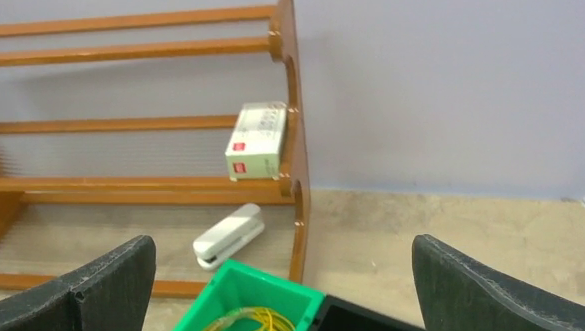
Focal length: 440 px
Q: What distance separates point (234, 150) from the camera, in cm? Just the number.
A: 45.4
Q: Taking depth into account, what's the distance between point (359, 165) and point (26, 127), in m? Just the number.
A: 0.480
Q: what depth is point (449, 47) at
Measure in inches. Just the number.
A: 20.9
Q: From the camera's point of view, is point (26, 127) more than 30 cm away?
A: Yes.
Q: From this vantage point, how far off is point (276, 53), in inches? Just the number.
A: 16.1
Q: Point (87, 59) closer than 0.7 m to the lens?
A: Yes.
